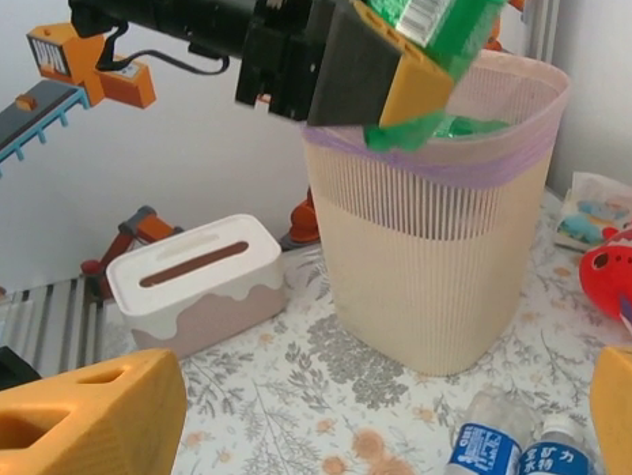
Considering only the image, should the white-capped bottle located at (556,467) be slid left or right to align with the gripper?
Left
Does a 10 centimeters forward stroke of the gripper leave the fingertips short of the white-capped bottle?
Yes
